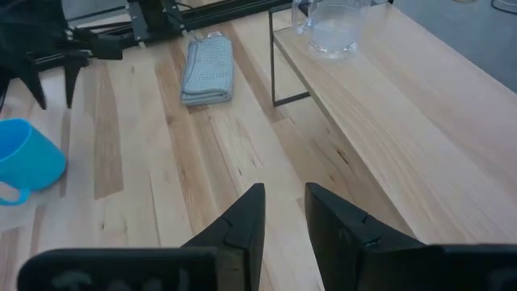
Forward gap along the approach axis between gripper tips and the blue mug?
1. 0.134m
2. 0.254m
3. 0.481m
2

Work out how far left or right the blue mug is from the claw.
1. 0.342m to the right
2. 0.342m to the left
2

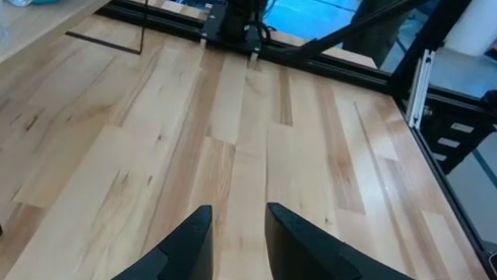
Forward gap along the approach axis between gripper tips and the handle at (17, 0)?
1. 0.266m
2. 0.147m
2

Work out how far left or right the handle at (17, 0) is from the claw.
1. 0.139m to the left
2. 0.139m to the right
1

